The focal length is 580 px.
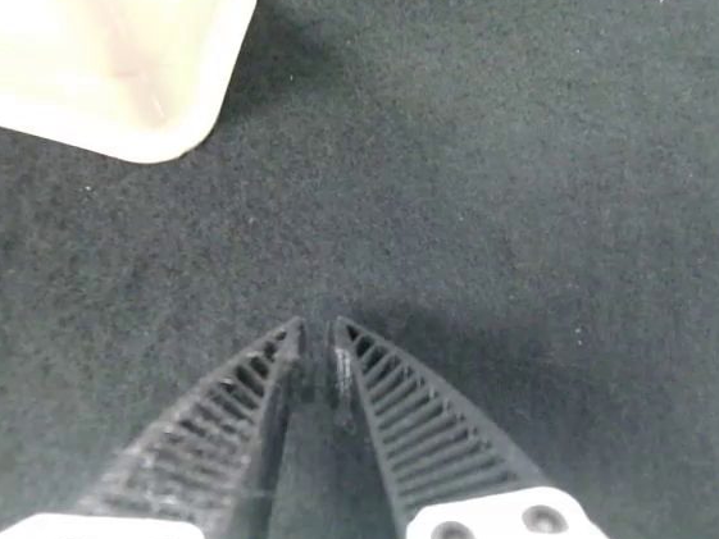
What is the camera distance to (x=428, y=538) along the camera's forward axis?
75 millimetres

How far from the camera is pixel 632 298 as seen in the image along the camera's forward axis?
14.5cm

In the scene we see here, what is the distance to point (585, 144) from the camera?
0.154m

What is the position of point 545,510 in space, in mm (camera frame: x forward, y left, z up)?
(80, -25, -33)

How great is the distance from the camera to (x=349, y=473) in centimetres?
12.7

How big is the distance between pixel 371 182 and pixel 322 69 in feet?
0.108

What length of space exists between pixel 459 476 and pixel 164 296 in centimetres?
8.1

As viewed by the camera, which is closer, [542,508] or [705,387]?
[542,508]

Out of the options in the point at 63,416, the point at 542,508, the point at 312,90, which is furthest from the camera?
the point at 312,90

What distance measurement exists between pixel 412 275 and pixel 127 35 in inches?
3.12

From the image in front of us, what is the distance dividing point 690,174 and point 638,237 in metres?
0.024

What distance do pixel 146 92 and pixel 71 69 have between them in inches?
0.62

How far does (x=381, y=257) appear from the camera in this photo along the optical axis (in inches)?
5.58

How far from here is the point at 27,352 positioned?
5.10 inches

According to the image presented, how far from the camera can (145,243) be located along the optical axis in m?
0.137

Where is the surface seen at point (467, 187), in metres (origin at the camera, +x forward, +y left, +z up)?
(0.148, -0.027, 0.021)

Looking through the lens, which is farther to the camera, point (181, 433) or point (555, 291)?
point (555, 291)

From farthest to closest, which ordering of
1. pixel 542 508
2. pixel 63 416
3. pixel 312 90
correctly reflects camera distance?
pixel 312 90
pixel 63 416
pixel 542 508

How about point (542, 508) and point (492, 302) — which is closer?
point (542, 508)

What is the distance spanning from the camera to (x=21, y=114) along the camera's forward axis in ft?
0.444

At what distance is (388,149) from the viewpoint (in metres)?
0.148

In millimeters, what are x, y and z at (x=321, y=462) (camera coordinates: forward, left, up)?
(127, 8, -42)
